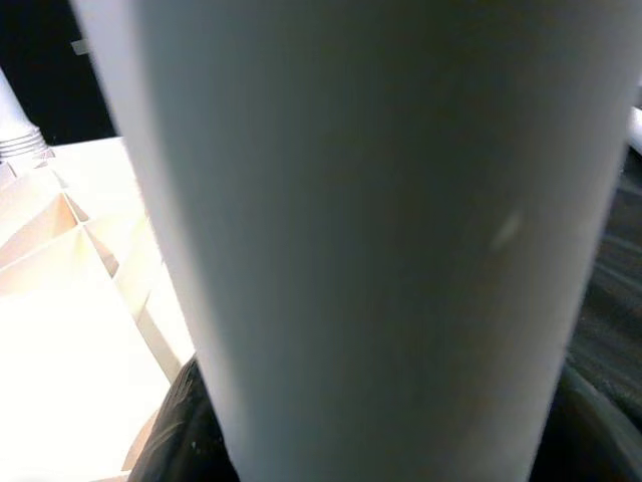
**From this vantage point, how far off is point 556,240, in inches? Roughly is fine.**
The camera is separated from point 556,240 by 2 in.

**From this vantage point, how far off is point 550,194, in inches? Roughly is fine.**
The camera is separated from point 550,194 by 2 in.

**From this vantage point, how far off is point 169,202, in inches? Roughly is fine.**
The camera is separated from point 169,202 by 2 in.

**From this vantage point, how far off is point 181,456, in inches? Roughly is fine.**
The camera is separated from point 181,456 by 2 in.

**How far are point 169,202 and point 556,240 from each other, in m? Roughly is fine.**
distance from point 169,202 to point 556,240 is roughly 0.05 m

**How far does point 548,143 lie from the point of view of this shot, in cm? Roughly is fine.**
Point 548,143 appears at a camera distance of 4 cm.

